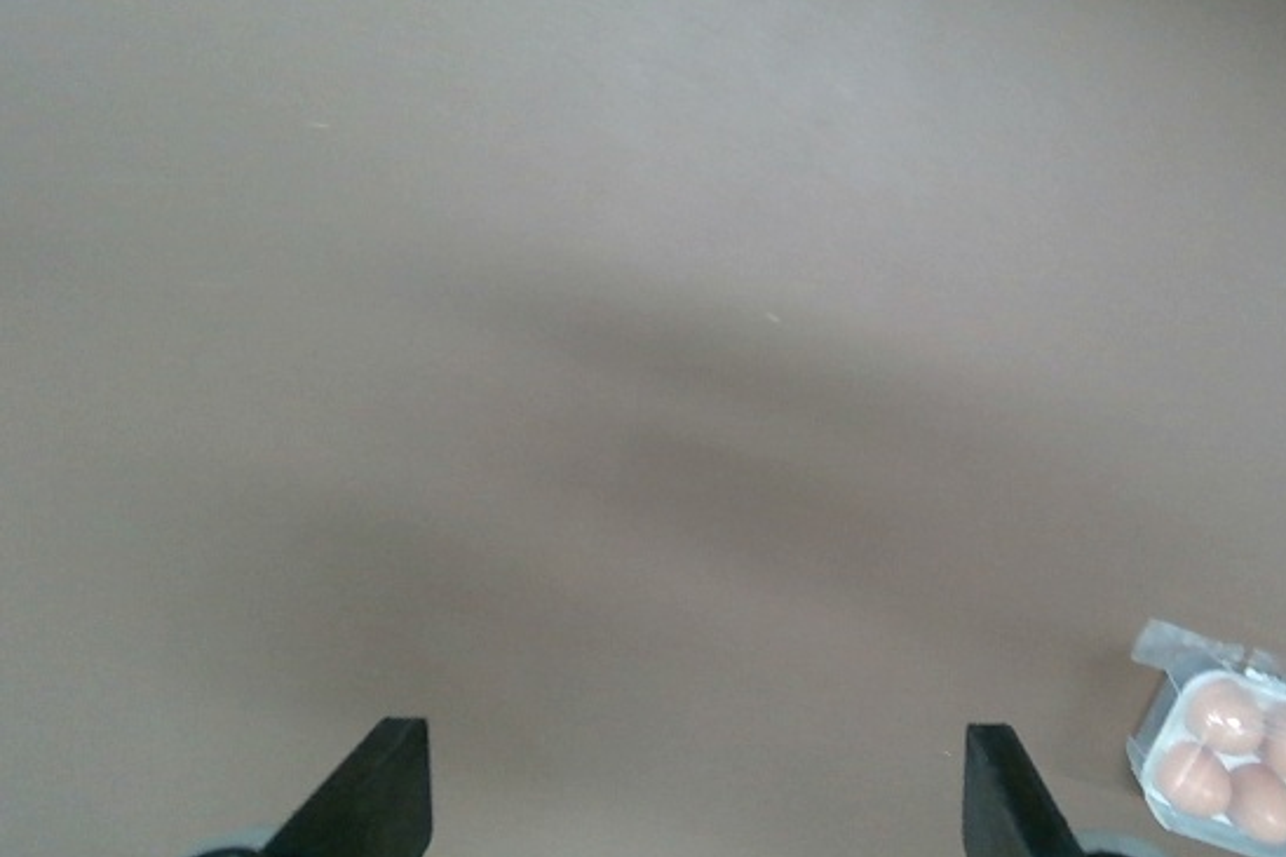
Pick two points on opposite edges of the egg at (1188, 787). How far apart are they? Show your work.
Actual size ≈ 3.9 cm
Edges: (1172, 804), (1216, 759)
Apparent size = sqrt((1216 - 1172)^2 + (804 - 759)^2) = 63 px
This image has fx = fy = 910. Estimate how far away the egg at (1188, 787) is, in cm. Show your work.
Depth = focal length * actual size / apparent size = 910 * 3.9 / 63 = 56.3 cm
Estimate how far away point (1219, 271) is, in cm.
51.8
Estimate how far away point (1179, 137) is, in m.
0.501
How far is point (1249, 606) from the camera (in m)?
0.567
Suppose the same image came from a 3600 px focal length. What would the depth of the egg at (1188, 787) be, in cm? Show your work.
Depth = focal length * actual size / apparent size = 3600 * 3.9 / 63 = 222.9 cm
